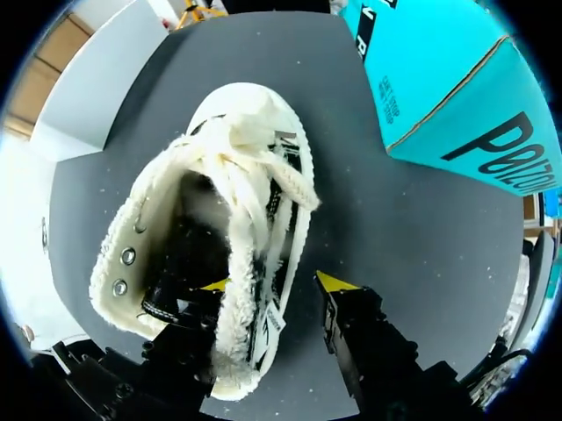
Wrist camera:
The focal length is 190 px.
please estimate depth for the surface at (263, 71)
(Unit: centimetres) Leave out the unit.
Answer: 16.6
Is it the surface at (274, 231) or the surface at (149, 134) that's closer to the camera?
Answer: surface at (274, 231)
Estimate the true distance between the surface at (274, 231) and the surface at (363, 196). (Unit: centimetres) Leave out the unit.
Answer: 9.2
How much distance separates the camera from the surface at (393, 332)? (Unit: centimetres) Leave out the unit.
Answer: 5.3
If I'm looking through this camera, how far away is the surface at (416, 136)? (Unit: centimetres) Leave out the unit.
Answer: 10.0
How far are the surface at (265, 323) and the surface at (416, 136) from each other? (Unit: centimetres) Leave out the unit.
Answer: 15.8
